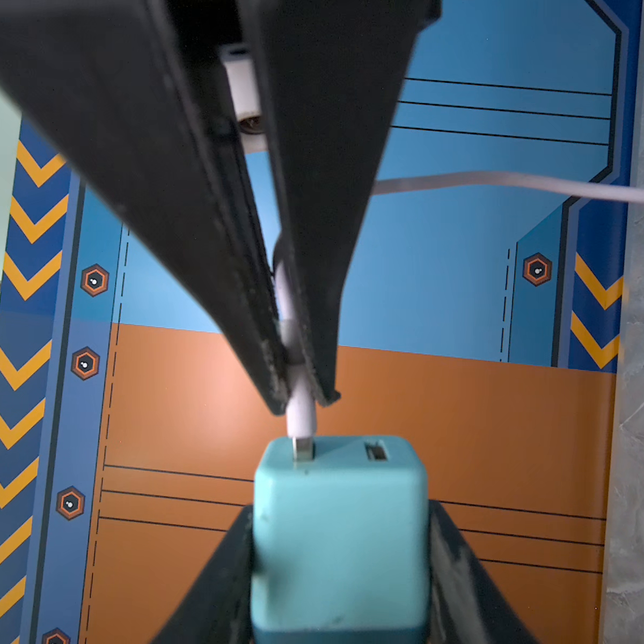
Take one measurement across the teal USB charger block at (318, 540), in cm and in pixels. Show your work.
Actual size ≈ 3.7 cm
Edges: (254, 540), (427, 540)
Size in the image = 427 - 254 = 173 px
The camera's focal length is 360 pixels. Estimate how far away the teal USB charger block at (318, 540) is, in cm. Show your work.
Depth = focal length · actual size / size in the image = 360 · 3.7 / 173 = 7.7 cm
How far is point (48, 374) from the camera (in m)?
0.547
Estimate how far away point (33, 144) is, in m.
0.556
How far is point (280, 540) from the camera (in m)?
0.075
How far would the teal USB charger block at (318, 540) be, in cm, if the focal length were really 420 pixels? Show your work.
Depth = focal length · actual size / size in the image = 420 · 3.7 / 173 = 9.0 cm
